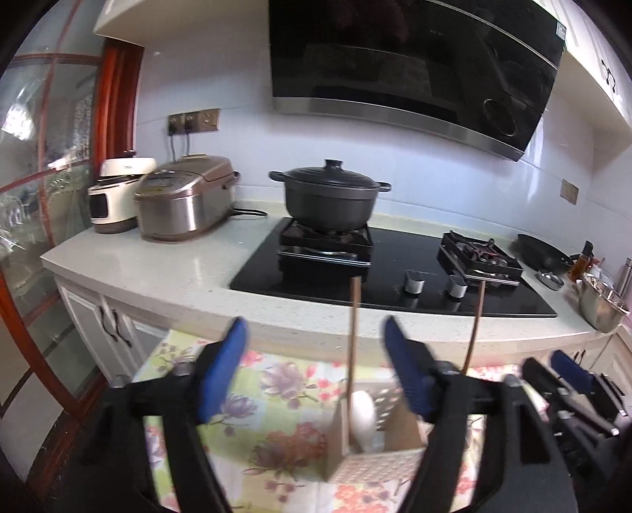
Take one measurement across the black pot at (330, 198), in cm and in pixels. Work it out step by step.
True span ≈ 24.9 cm
Edge pixels: (275, 171), (370, 215)
Span in pixels = sqrt((370 - 275)^2 + (215 - 171)^2) = 105 px
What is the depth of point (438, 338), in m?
0.341
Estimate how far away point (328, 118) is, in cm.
73.6
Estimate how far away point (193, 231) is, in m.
0.595
